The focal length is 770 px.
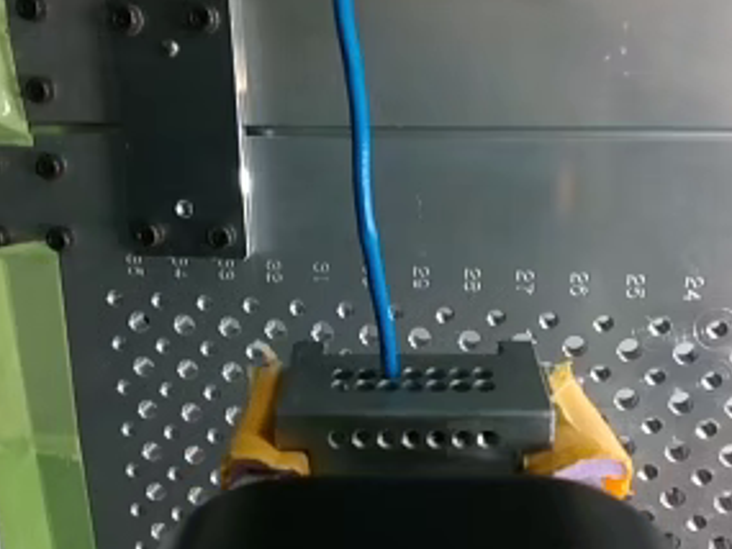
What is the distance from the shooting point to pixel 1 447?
1.193 ft

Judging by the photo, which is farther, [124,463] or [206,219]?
[124,463]

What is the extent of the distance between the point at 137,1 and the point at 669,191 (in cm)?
20.5

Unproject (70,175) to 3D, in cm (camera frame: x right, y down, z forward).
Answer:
(-11.9, -4.0, 32.1)

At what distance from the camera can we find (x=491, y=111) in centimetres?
27.7

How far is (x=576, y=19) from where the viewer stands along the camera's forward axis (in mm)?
262

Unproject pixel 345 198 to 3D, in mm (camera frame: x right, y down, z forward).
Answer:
(-8, -29, 298)

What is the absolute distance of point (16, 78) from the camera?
0.314m

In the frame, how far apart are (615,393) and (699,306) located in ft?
0.150

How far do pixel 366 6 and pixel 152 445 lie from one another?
0.209 metres

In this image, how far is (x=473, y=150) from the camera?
282 millimetres

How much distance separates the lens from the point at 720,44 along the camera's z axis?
254 mm

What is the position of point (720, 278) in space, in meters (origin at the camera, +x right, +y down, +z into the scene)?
(0.128, 0.001, 0.274)

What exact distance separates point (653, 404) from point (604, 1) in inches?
5.83

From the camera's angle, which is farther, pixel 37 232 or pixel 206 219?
pixel 37 232

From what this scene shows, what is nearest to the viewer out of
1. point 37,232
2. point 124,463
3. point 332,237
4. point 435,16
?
point 435,16

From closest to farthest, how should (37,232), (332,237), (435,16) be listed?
(435,16) < (332,237) < (37,232)

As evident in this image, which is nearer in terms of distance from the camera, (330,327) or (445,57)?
(445,57)

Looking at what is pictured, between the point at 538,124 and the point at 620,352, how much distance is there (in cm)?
9.3

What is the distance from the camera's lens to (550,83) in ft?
0.885

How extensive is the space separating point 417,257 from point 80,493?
0.644 feet

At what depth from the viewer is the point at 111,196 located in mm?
319

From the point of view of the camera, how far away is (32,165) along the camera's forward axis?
1.060 ft
